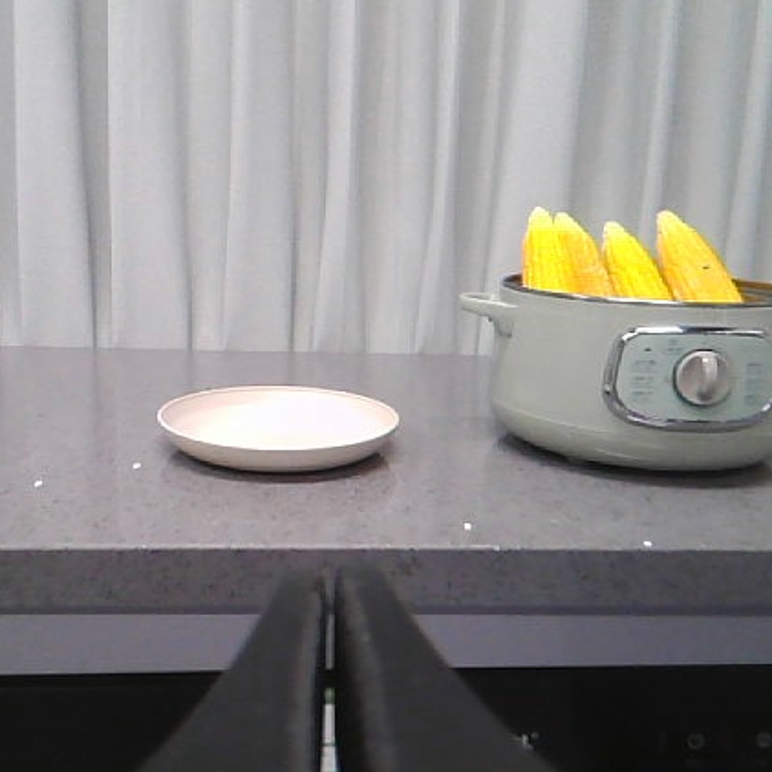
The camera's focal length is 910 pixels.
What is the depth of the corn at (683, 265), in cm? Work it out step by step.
True size ≈ 4.6 cm
Edges: (664, 276), (712, 249)
Size in pixels = √((712 − 664)² + (276 − 249)²) = 55 px
Depth = focal length × true size / size in pixels = 910 × 4.6 / 55 = 76.1 cm
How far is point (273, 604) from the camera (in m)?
0.104
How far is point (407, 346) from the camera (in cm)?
116.5
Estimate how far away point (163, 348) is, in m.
1.140
